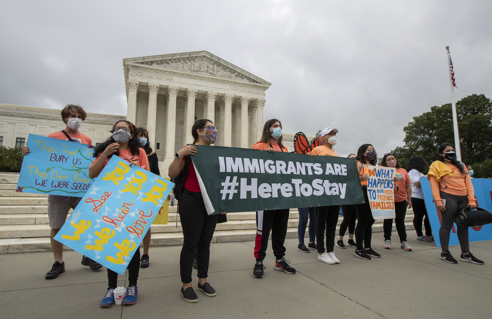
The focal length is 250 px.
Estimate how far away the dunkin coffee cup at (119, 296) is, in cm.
267.2
